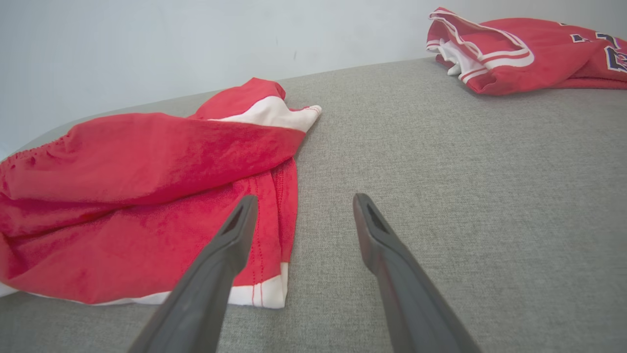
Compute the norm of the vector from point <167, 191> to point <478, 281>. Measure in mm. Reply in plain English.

The real-world distance between point <167, 191> and point <478, 281> is approximately 200 millimeters.

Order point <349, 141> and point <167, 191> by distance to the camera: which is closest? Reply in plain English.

Of point <167, 191> and point <349, 141>, the one nearer the lens is point <167, 191>.

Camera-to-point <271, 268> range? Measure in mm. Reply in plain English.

Point <271, 268> is at a depth of 140 millimeters.

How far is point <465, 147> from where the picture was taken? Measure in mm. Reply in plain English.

Point <465, 147> has a depth from the camera of 189 millimeters.

